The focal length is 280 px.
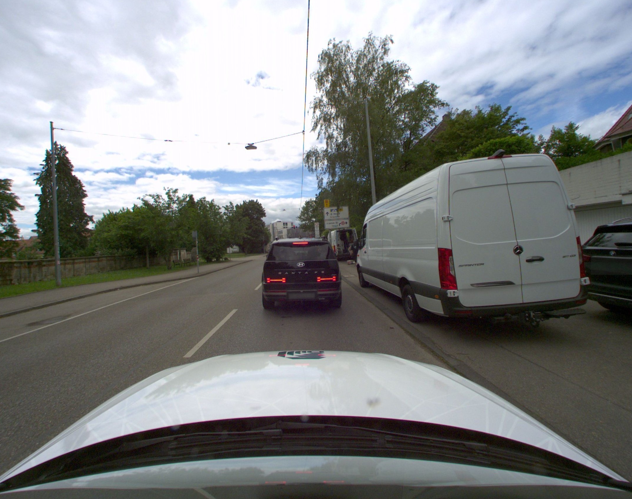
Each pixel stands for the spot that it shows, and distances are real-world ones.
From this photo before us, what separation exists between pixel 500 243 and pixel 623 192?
7.69 meters

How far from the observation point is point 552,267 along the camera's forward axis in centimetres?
413

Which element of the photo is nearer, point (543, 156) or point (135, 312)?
point (543, 156)

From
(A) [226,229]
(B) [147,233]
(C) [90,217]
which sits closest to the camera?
(B) [147,233]

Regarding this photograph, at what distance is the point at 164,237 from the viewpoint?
21.2 m

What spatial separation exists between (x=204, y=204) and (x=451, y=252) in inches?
1192

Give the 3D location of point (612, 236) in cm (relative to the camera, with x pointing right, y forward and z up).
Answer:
(480, 496, 21)

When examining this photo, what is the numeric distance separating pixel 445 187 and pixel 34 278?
21542mm

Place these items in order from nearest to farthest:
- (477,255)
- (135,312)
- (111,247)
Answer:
(477,255)
(135,312)
(111,247)

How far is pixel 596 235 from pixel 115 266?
28.9 meters

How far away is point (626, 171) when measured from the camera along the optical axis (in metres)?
8.56

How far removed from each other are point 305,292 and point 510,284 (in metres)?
3.63

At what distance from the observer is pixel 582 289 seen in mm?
4145

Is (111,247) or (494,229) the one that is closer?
(494,229)

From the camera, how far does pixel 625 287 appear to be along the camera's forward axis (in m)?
4.31

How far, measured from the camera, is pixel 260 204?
61.1 meters

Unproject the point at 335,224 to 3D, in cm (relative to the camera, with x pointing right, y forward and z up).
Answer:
(154, 2309, 199)

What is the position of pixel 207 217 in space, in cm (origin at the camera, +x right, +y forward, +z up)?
(-1241, 3137, 359)

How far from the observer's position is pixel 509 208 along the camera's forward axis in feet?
13.6

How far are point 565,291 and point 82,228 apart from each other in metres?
57.1

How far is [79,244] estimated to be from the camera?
4476cm

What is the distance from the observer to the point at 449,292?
13.5ft
